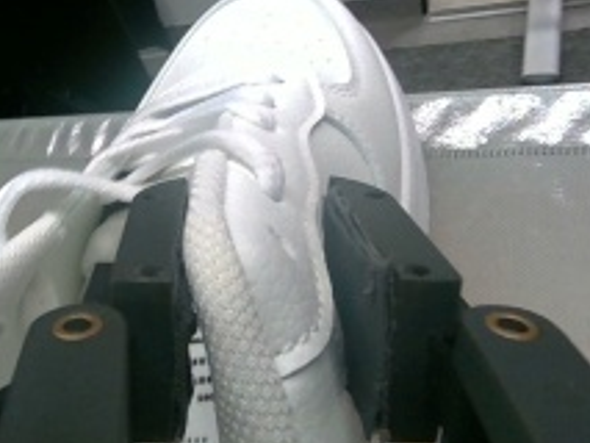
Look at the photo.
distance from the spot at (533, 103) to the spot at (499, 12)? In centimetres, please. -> 148.8 cm.
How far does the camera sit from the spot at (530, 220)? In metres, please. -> 0.194 m.
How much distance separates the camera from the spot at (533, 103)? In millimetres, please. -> 216 mm.
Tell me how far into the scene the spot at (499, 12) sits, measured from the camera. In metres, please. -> 1.558 m.
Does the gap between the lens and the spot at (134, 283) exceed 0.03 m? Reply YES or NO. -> YES.
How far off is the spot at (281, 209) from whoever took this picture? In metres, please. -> 0.104 m.
